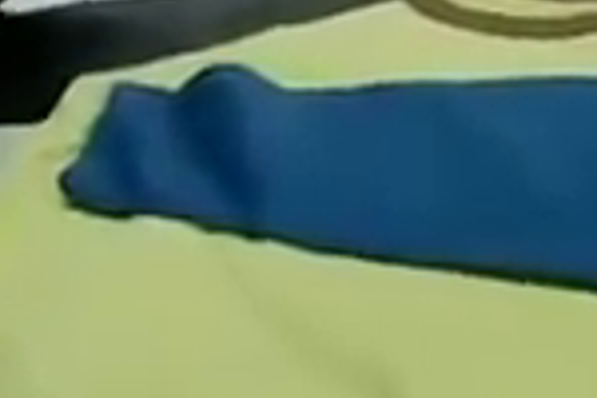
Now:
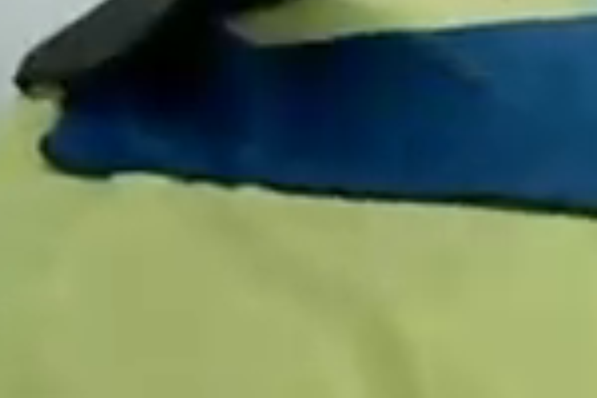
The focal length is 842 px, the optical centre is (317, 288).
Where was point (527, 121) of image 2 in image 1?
[559, 187]
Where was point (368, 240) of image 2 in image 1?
[390, 307]
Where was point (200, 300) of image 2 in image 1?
[216, 359]
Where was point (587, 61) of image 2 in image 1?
out of view
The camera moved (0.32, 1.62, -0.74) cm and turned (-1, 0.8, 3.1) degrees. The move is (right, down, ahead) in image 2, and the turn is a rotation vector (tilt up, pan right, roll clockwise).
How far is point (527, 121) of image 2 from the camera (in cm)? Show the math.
In image 1: (559, 187)
Lens distortion: too large to triangulate
Depth by eye ~ 30.5 cm
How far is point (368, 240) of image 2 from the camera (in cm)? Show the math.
In image 1: (390, 307)
Lens distortion: small
Without the rotation = (390, 307) rotated by (1, -0.8, -3.1) degrees = (379, 289)
Disparity in y = 289 - 240 = 49 px
Pixels from centre = 289 - 288 = 1 px
Depth = (focal length * move down - pixels from centre * move ahead) / disparity = (842 * 1.62 - 1 * (-0.74)) / 49 = (1364.04 - (-0.74)) / 49 = 1364.78 / 49 = 27.9 cm
